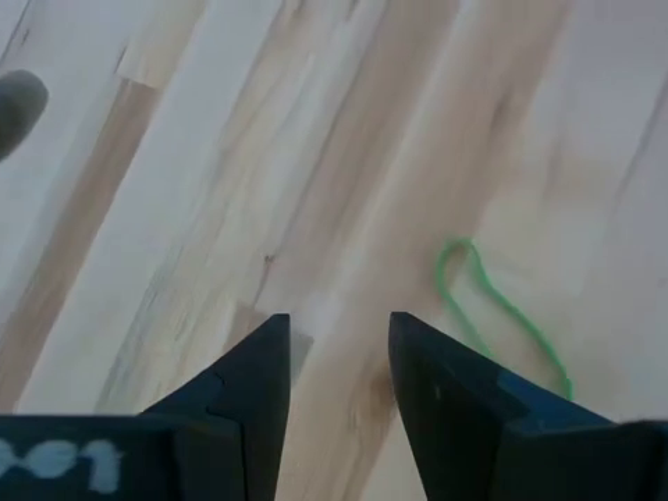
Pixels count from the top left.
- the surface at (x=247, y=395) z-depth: 6.5 cm
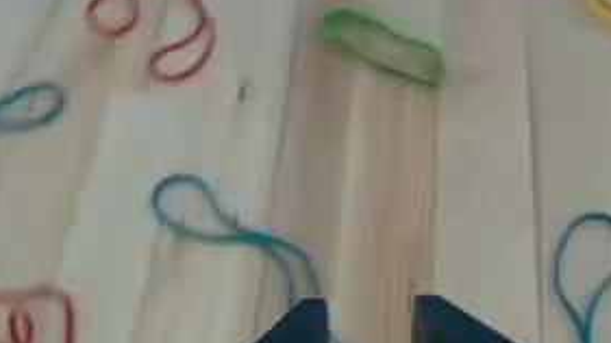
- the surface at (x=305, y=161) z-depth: 34.8 cm
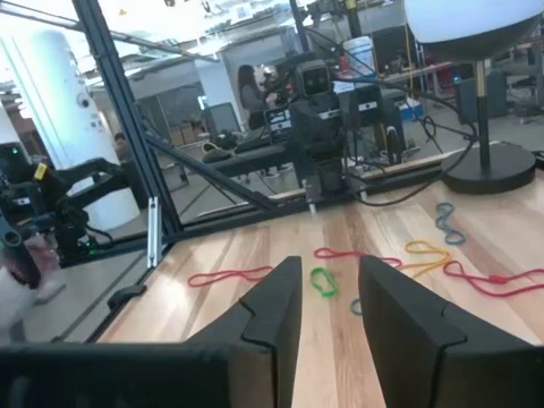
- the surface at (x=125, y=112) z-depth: 73.3 cm
